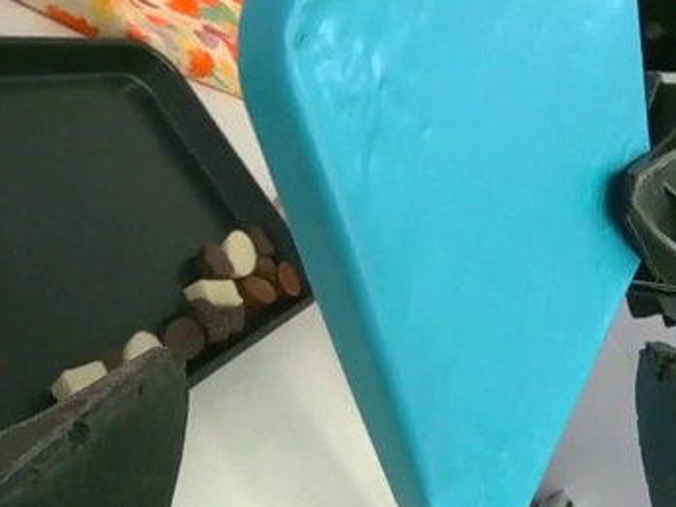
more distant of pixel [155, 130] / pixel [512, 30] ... Pixel [155, 130].
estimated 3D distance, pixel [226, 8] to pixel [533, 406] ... 0.639 metres.
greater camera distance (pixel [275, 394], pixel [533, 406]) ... Pixel [275, 394].
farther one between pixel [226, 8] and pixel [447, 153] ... Pixel [226, 8].
